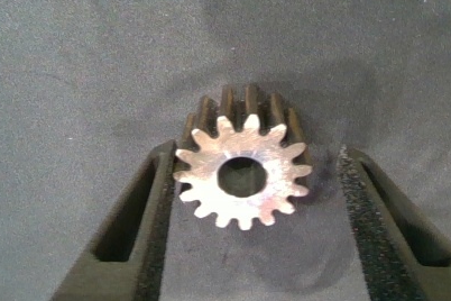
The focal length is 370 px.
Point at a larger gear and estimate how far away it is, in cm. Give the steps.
Location: (246, 144)
Endpoints: (174, 176), (303, 142)
Span in pixels = sqrt((303 - 174)**2 + (176 - 142)**2) = 133 px
Actual span ~ 4.1 cm
Depth = focal length * actual span / span in pixels = 370 * 4.1 / 133 = 11.4 cm
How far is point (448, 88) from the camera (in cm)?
12.0
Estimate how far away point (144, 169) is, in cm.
11.0
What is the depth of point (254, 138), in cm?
10.7
